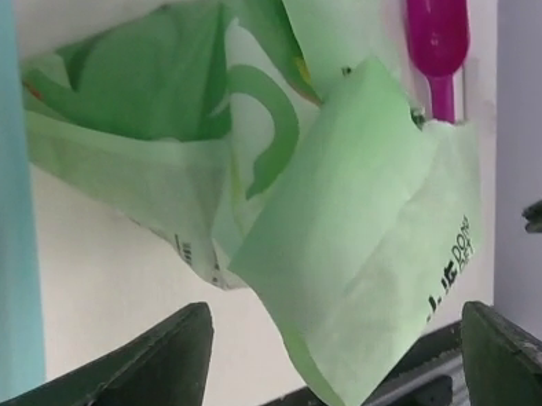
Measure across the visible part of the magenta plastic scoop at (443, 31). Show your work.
Real size ≈ 5.9 cm
Opposite edges: (407, 33), (468, 31)
Size in the image = √((468 − 407)² + (33 − 31)²) = 61 px
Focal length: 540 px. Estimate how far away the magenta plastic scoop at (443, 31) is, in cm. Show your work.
Depth = focal length × real size ÷ size in the image = 540 × 5.9 ÷ 61 = 52.2 cm
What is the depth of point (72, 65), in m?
0.245
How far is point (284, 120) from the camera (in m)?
0.209
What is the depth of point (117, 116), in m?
0.237
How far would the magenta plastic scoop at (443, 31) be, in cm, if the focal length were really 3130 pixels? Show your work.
Depth = focal length × real size ÷ size in the image = 3130 × 5.9 ÷ 61 = 302.7 cm
